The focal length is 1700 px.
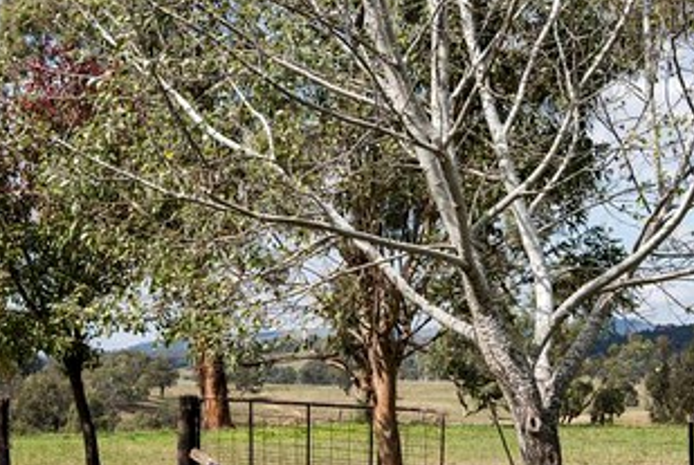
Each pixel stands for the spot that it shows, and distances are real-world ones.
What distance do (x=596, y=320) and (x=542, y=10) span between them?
8.94ft

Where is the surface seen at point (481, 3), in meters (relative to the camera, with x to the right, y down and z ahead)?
(0.98, -1.68, 12.48)

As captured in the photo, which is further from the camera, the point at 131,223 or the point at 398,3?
the point at 131,223

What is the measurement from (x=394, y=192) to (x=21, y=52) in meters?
14.1

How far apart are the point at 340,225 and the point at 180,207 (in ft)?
13.2

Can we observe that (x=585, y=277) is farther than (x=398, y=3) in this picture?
Yes

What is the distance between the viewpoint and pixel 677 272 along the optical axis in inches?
393

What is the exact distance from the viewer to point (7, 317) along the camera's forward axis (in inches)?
698

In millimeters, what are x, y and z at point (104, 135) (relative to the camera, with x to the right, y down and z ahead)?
(-1836, -731, 12857)

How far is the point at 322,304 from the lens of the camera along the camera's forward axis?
41.2ft

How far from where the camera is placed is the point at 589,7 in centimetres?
1234

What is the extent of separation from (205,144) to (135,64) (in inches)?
94.2

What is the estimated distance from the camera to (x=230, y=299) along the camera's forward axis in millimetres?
11837

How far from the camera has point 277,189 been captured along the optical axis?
10820 millimetres

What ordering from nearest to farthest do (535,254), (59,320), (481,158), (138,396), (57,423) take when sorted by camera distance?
(535,254) < (481,158) < (59,320) < (57,423) < (138,396)

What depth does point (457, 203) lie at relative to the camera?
938cm

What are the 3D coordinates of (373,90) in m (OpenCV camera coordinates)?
(0.16, -0.87, 10.47)

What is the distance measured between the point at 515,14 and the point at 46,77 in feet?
30.3

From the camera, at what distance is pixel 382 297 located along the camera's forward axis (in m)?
16.2

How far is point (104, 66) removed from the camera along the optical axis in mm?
14585

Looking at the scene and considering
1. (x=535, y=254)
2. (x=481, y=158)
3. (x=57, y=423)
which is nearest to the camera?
(x=535, y=254)

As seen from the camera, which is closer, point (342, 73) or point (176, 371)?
point (342, 73)

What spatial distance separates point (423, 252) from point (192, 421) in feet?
21.2
